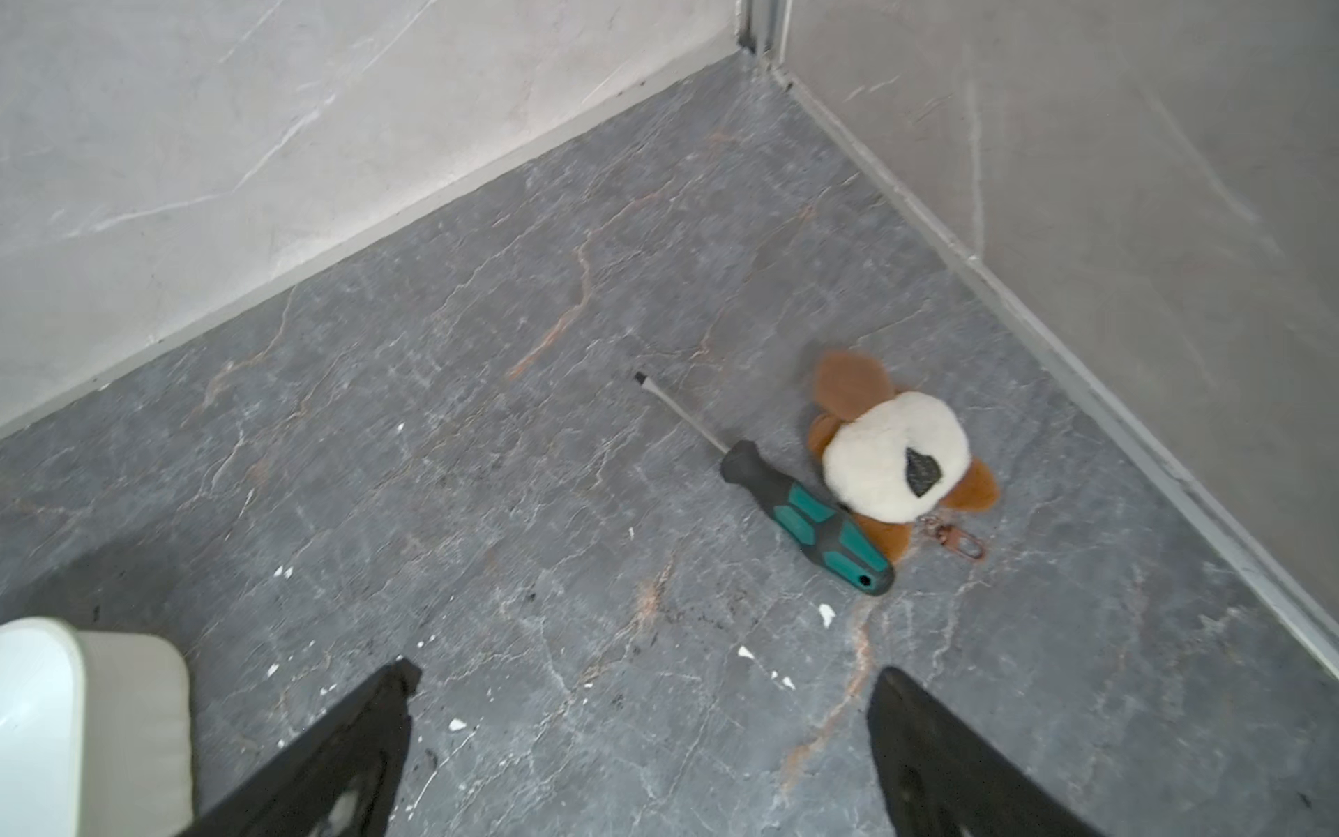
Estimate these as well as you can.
- So the gripper opens to 6.3 inches. Is the small plush narrow enough for it? Write 1 for yes and 0 for no.
- 1
- Which way sideways should the small plush move so that it sits halfway across the photo horizontally?
- Left.
- camera fixed. does the metal clasp move left or right to get centred horizontally?
- Left.
